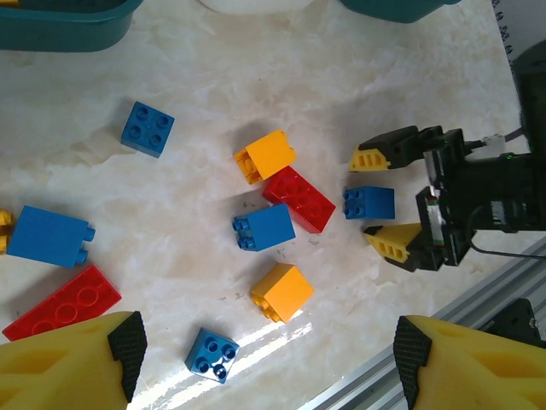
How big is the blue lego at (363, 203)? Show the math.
Actual size ≈ 5.0 cm
Edge pixels: (344, 203), (394, 203)
Size in the image = 394 − 344 = 50 px
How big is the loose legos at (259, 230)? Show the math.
Actual size ≈ 5.2 cm
Edge pixels: (236, 237), (291, 221)
Size in the image = √((291 − 236)² + (237 − 221)²) = 57 px
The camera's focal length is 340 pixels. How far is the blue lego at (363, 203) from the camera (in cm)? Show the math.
Distance from the camera = focal length × actual size / size in the image = 340 × 5.0 / 50 = 34.0 cm
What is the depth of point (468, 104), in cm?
46.0
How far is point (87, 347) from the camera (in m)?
0.070
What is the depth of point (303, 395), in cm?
31.5
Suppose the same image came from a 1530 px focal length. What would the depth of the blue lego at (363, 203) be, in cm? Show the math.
Distance from the camera = focal length × actual size / size in the image = 1530 × 5.0 / 50 = 153.0 cm
